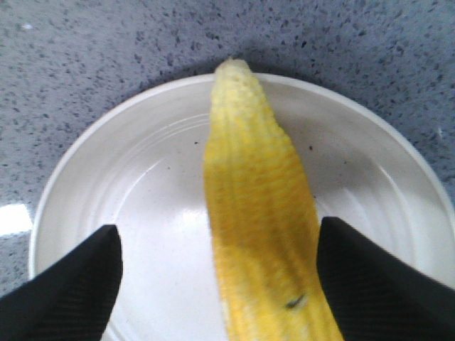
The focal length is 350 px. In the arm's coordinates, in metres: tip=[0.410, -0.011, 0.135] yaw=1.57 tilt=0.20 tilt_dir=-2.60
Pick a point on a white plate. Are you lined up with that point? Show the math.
White plate: pixel (129, 178)
Spot straight below the gripper: (222, 228)
Gap right in the image ≈ -0.049 m
Gap up in the image ≈ 0.007 m
Image right, in the arm's axes = (cos(yaw), sin(yaw)) = (cos(1.57), sin(1.57)) = (0.001, 1.000)
Image up, in the arm's axes = (-sin(yaw), cos(yaw)) = (-1.000, 0.001)
Move = gap right × image right + gap up × image up = -0.049 × (0.001, 1.000) + 0.007 × (-1.000, 0.001) = (-0.007, -0.049) m
Target = tip + move = (0.410, -0.011) + (-0.007, -0.049) = (0.403, -0.060) m
Length of the move = √((-0.007)² + (-0.049)²) = 0.049 m
Lined up (within 0.02 m)? 0.049 ≥ 0.02, so no
